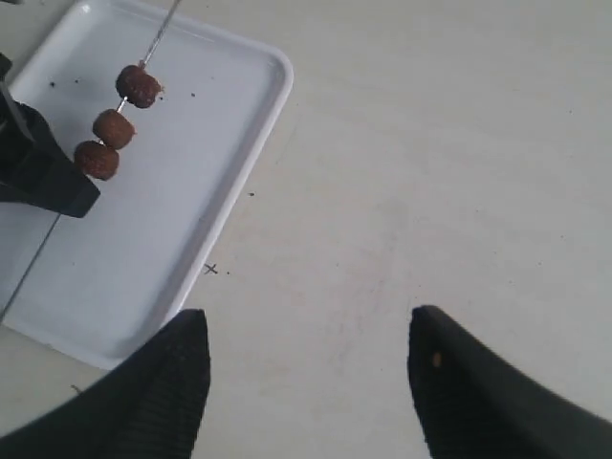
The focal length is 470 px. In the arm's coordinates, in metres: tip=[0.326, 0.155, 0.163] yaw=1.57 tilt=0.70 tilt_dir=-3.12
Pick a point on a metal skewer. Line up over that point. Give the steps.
Metal skewer: pixel (29, 268)
Where the gripper would land: (302, 367)
Gap right in the picture ≈ -0.184 m
Gap up in the picture ≈ 0.061 m
Picture right, in the arm's axes = (cos(yaw), sin(yaw)) = (cos(1.57), sin(1.57)) = (0.001, 1.000)
Picture up, in the arm's axes = (-sin(yaw), cos(yaw)) = (-1.000, 0.001)
Move = gap right × picture right + gap up × picture up = -0.184 × (0.001, 1.000) + 0.061 × (-1.000, 0.001) = (-0.061, -0.184) m
Target = tip + move = (0.326, 0.155) + (-0.061, -0.184) = (0.265, -0.029) m
Distance to move = √((-0.061)² + (-0.184)²) = 0.194 m
Lined up to begin with (within 0.02 m)? 0.194 ≥ 0.02, so no
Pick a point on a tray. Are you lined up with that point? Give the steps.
Tray: pixel (116, 272)
Where the gripper would land: (302, 367)
Gap right in the picture ≈ -0.126 m
Gap up in the picture ≈ 0.060 m
Picture right, in the arm's axes = (cos(yaw), sin(yaw)) = (cos(1.57), sin(1.57)) = (0.001, 1.000)
Picture up, in the arm's axes = (-sin(yaw), cos(yaw)) = (-1.000, 0.001)
Move = gap right × picture right + gap up × picture up = -0.126 × (0.001, 1.000) + 0.060 × (-1.000, 0.001) = (-0.060, -0.126) m
Target = tip + move = (0.326, 0.155) + (-0.060, -0.126) = (0.266, 0.029) m
Distance to move = √((-0.060)² + (-0.126)²) = 0.140 m
Lined up (within 0.02 m)? 0.140 ≥ 0.02, so no
